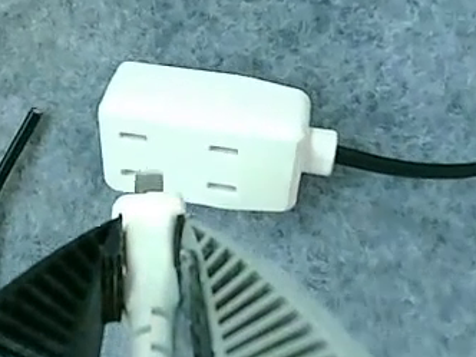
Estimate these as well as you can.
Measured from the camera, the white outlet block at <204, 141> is 6 inches away.
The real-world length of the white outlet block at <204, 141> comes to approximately 2 inches.
